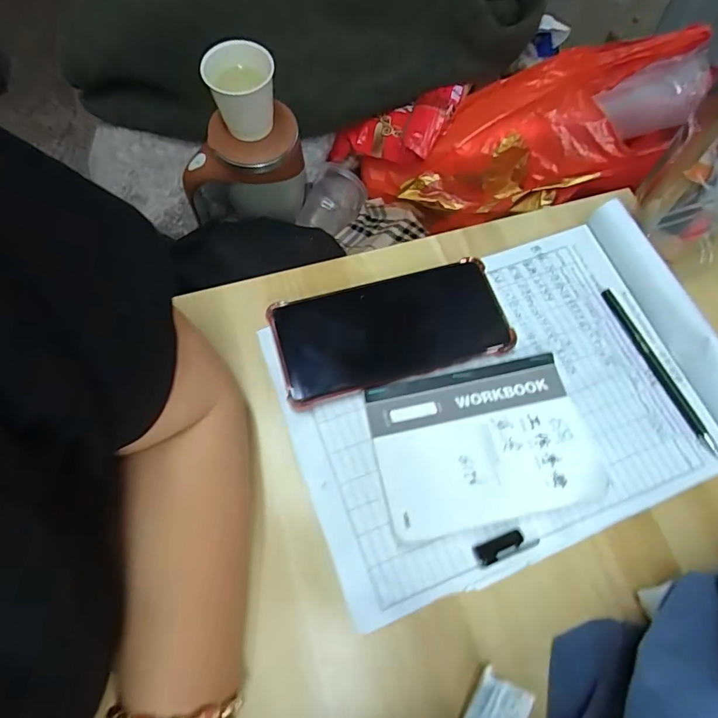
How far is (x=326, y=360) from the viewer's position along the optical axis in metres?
0.31

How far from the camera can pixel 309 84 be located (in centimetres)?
52.6

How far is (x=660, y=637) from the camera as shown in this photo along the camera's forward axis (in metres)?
0.23

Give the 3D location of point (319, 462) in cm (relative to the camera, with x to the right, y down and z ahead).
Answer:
(-2.6, 6.8, 30.3)

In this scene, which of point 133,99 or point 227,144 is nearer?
point 227,144

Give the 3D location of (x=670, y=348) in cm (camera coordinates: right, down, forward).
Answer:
(22.8, -0.7, 33.7)

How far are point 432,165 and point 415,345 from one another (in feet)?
0.83

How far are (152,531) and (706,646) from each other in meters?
0.28

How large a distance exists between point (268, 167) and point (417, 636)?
41.2cm

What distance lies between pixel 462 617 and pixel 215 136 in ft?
1.51

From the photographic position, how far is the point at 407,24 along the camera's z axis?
49.6 cm

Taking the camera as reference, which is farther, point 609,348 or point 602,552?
point 609,348

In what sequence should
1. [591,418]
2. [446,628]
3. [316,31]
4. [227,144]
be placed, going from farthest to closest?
[316,31] → [227,144] → [591,418] → [446,628]

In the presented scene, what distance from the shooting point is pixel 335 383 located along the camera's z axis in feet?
1.02

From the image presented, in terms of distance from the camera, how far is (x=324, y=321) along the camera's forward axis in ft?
1.04

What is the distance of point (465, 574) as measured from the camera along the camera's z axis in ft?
0.93

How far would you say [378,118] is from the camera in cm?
50.8

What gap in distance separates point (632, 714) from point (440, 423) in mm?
168

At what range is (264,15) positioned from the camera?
0.50 meters

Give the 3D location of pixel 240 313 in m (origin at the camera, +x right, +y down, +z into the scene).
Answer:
(-0.090, -0.034, 0.347)

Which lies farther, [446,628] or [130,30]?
[130,30]

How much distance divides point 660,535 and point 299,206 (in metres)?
0.46

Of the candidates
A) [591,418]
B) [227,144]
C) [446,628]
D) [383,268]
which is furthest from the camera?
[227,144]
